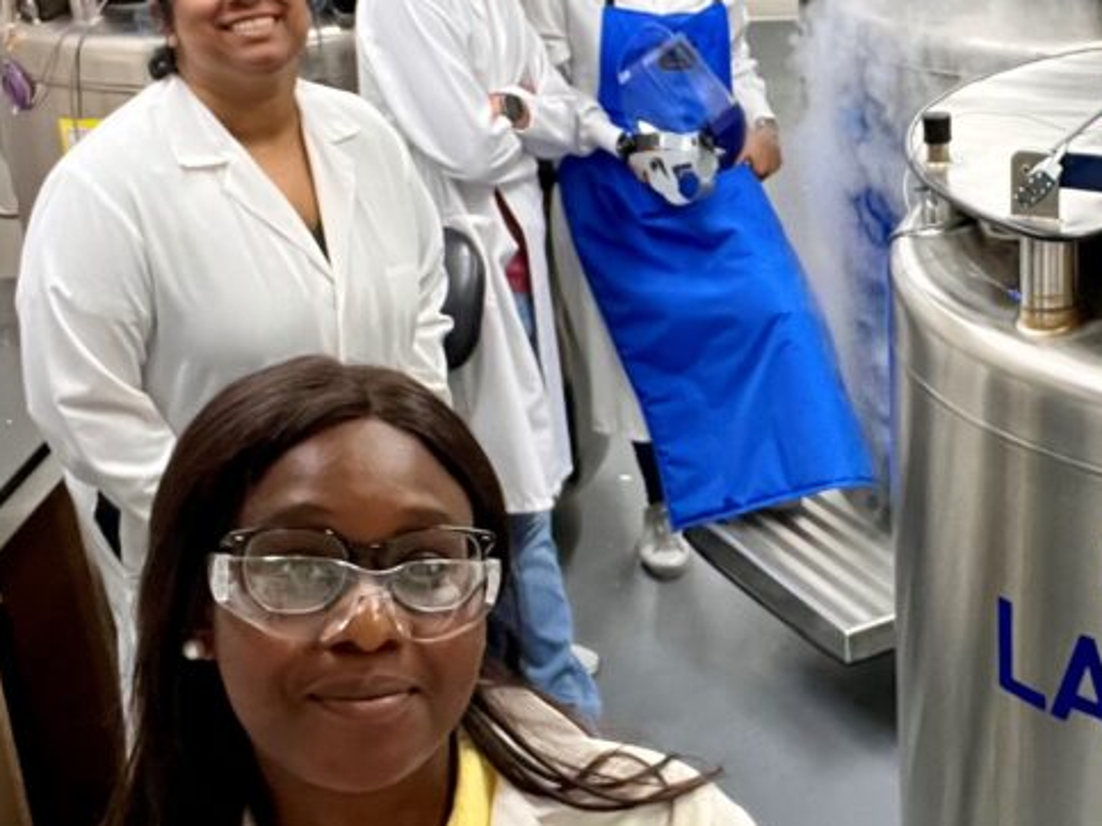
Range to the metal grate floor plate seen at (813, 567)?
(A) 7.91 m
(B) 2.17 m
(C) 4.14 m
(C) 4.14 m
